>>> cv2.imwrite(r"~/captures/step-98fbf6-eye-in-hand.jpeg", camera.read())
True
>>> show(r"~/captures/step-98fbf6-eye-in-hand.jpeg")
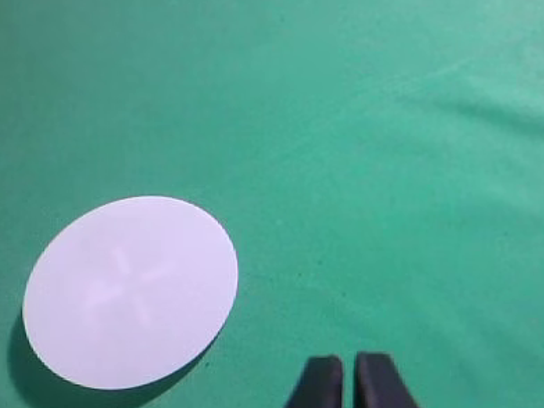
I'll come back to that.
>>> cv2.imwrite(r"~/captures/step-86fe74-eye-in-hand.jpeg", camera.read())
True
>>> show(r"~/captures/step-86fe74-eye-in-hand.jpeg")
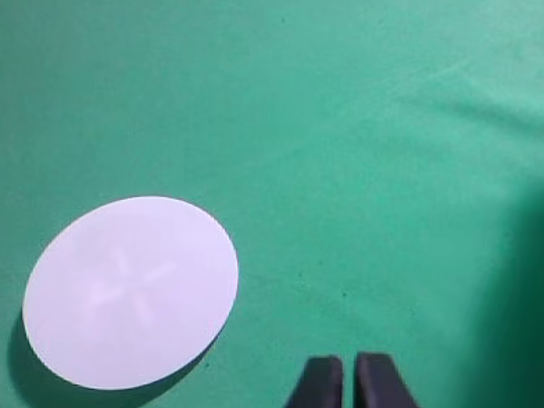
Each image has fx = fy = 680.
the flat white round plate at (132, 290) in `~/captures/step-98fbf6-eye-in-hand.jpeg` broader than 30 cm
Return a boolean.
False
